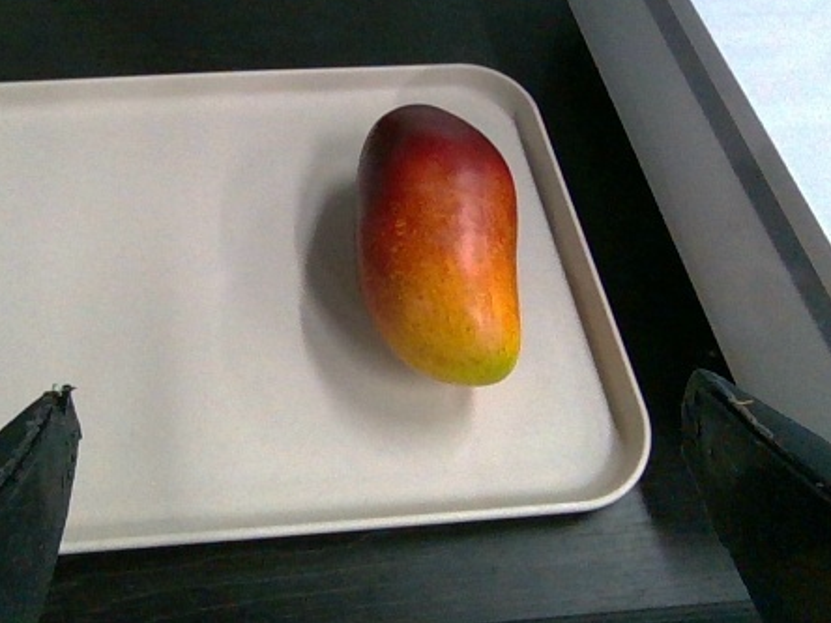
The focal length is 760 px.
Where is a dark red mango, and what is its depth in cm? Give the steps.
Pixel: (438, 242)
Endpoints: (358, 249), (517, 243)
Size in pixels = √((517 − 358)² + (249 − 243)²) = 159 px
True size ≈ 5.7 cm
Depth = focal length × true size / size in pixels = 760 × 5.7 / 159 = 27.2 cm
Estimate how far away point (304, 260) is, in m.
0.322
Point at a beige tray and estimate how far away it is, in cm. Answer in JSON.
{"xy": [103, 268], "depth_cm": 31.9}
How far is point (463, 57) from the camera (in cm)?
40.2
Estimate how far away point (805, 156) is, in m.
0.249
